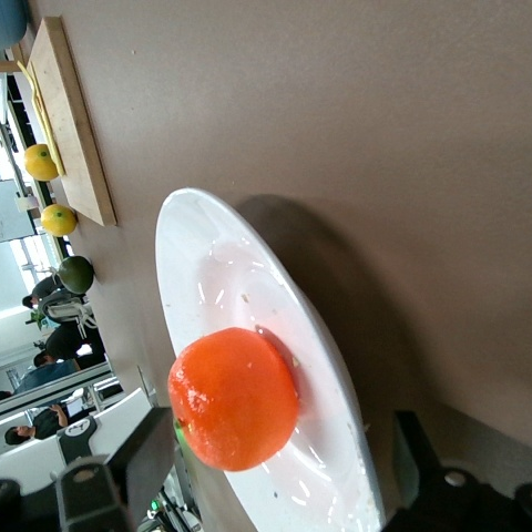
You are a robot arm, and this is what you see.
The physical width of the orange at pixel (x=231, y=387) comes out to 2.3 inches.
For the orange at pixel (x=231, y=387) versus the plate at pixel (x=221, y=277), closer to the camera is the orange.
